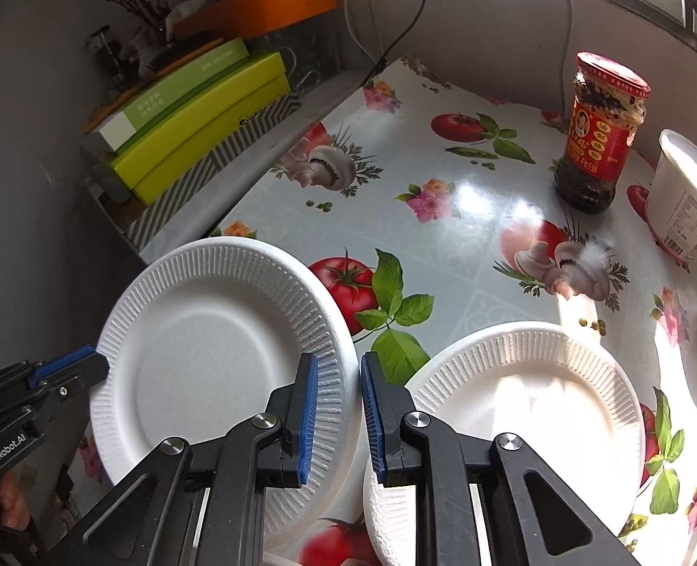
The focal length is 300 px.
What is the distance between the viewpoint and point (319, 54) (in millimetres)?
417

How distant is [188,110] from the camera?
28.3 centimetres

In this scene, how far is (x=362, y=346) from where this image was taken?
0.193 m

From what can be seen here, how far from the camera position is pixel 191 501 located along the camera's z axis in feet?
0.191

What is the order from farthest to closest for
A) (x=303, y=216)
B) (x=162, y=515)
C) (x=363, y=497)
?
(x=303, y=216)
(x=363, y=497)
(x=162, y=515)

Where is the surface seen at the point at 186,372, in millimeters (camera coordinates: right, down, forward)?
(-93, 52, 151)

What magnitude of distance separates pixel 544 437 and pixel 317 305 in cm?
15.5

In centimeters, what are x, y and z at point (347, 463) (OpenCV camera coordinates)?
(0.0, 7.8, 11.3)

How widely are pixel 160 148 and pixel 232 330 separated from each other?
0.271 m

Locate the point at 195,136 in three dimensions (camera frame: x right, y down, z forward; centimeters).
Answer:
(-18.7, -18.3, 30.7)

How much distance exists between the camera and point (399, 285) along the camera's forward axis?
210mm

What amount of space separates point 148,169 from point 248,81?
177mm

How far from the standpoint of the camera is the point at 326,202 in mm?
271

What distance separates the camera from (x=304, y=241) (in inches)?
9.85

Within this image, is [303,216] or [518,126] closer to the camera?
[303,216]

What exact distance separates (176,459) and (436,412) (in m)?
0.134

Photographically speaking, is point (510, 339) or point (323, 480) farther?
point (510, 339)

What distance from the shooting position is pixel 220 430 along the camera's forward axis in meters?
0.133

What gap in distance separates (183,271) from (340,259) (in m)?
0.117

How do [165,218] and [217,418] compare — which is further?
[165,218]

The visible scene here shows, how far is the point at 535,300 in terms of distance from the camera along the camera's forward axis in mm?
181

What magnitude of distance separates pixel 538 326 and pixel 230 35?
506 millimetres

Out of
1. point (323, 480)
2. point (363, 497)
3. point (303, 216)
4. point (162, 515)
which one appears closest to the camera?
point (162, 515)
